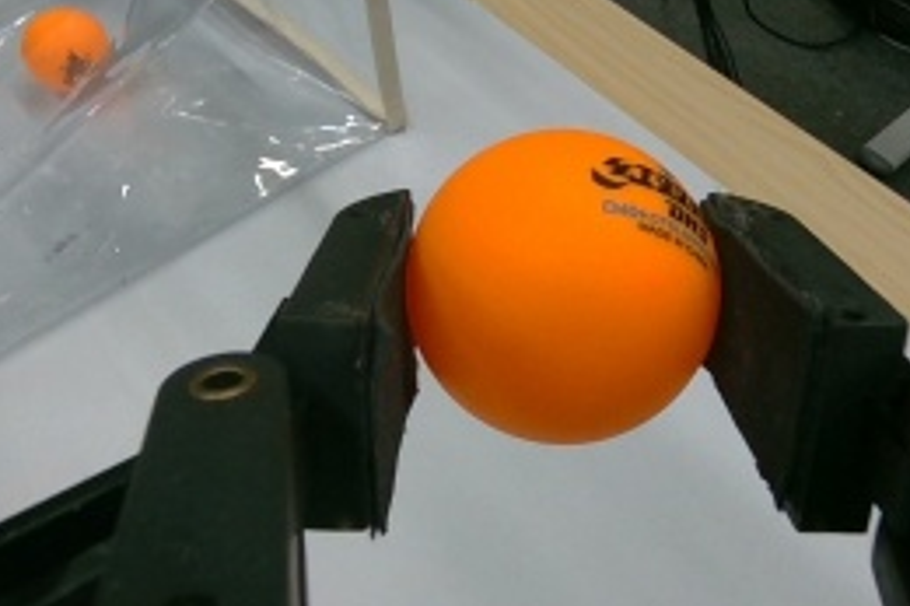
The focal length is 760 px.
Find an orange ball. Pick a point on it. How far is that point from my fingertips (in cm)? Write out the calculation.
Where the fingertips would meet: pixel (556, 253), depth ≈ 11.2 cm
Orange ball: pixel (561, 271), depth ≈ 7.9 cm
Forward = object depth − fingertip depth = 7.9 − 11.2 = -3.3 cm
Right of the fingertips ≈ -0.2 cm
Down from the fingertips ≈ 0.0 cm
Distance = √(forward² + right² + down²) = √((-3.3)² + (-0.2)² + 0.0²) = 3.3 cm
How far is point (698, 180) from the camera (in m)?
0.39
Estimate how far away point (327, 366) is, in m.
0.07
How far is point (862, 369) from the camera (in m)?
0.07
